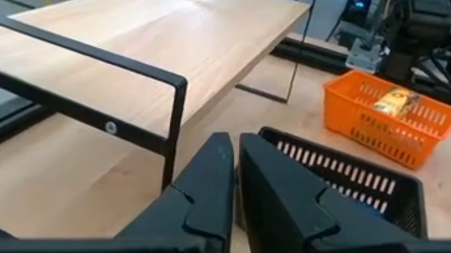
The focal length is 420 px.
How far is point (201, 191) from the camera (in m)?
0.073
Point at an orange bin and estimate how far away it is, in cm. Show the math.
Location: (404, 136)
Endpoints: (324, 85), (439, 141)
Size in the image = sqrt((439 - 324)^2 + (141 - 85)^2) = 128 px
Actual size ≈ 15.3 cm
Distance = focal length * actual size / size in the image = 420 * 15.3 / 128 = 50.2 cm
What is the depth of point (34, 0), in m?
3.021
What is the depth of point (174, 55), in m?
0.340
